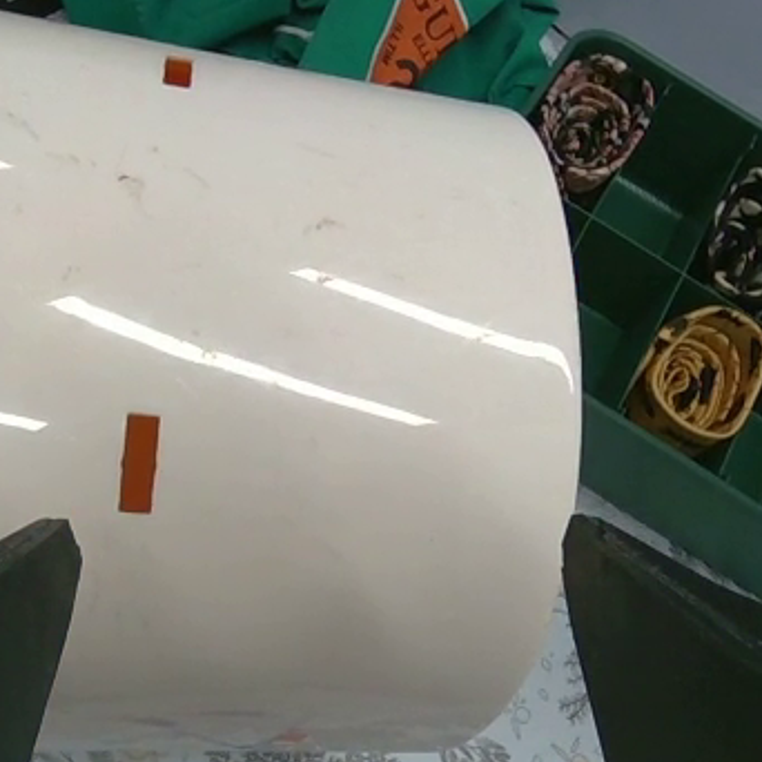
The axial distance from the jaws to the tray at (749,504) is 15.4 cm.
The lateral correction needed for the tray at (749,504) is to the right.
